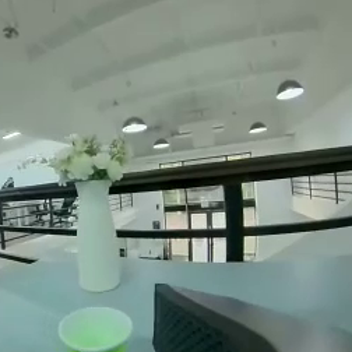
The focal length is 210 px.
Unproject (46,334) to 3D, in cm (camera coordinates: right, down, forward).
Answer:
(-16.7, 24.7, 23.0)

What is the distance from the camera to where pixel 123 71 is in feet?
14.433

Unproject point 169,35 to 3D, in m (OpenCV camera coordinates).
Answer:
(0.085, -2.686, 3.901)

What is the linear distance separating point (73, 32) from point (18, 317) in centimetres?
410.2

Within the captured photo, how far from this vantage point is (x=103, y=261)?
0.407 metres

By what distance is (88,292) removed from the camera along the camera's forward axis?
386mm

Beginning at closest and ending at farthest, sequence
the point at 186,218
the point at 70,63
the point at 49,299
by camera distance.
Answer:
the point at 49,299 < the point at 70,63 < the point at 186,218

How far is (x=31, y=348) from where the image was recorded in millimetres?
193

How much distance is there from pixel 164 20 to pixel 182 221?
20.932ft

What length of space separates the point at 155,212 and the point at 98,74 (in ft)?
17.713

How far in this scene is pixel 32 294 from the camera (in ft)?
1.107

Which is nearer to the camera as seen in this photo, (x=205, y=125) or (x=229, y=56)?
(x=229, y=56)

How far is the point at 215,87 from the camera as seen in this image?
5.850 metres

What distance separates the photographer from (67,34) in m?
2.975

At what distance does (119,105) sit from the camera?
5.753 m

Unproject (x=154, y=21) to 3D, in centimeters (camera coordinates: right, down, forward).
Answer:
(-14.5, -270.4, 342.5)

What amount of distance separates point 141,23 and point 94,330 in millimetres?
4279

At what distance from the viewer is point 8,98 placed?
272.3cm

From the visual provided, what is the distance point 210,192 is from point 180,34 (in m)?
5.113

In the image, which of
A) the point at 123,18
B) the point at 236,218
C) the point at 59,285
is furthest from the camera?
the point at 123,18

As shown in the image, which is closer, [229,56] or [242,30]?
[242,30]

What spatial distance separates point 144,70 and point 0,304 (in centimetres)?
513.6

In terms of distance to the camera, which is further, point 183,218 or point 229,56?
point 183,218
